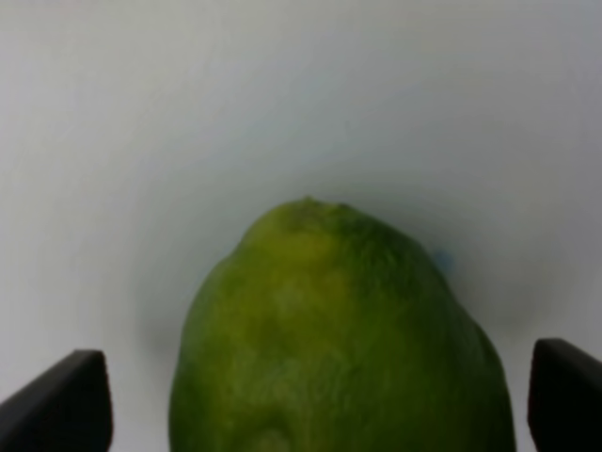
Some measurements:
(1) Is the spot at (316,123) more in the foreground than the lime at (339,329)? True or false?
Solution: False.
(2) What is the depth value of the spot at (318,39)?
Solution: 0.115 metres.
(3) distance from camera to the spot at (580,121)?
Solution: 0.121 metres.
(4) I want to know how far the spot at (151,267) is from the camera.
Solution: 0.134 metres.
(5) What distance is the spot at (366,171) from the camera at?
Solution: 0.125 metres.
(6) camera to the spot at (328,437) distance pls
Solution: 0.082 metres.
